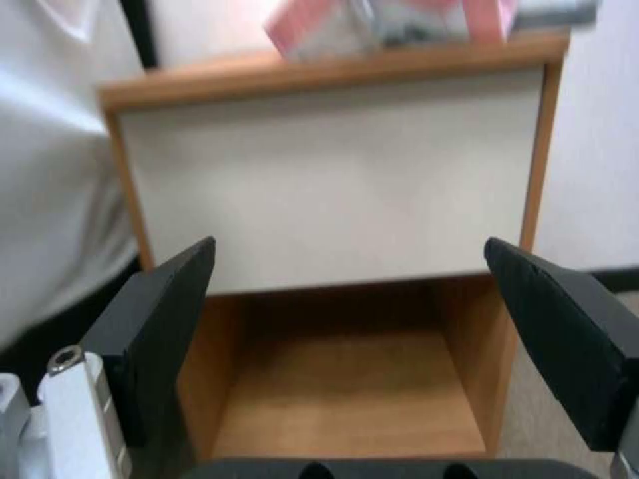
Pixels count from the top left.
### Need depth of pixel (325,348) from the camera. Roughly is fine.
0.57 m.

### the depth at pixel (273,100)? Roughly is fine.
0.26 m.

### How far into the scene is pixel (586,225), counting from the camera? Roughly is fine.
That's 0.66 m.

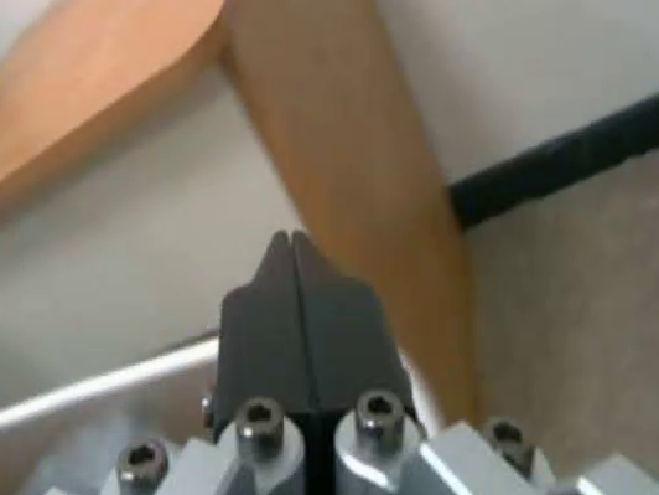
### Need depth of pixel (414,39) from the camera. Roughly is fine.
0.68 m.

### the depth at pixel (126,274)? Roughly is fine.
0.43 m.

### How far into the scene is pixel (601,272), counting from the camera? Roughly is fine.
That's 0.68 m.

